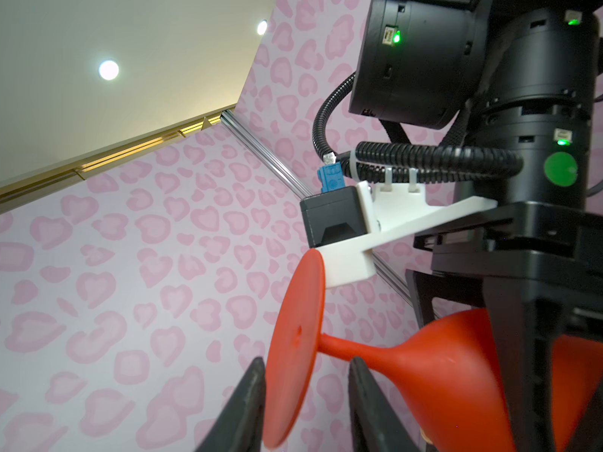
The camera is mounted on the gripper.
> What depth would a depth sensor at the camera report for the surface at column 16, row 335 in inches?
15.3
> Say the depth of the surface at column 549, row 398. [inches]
3.3
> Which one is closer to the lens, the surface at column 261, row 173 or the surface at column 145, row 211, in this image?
surface at column 145, row 211
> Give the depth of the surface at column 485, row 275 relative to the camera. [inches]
4.1
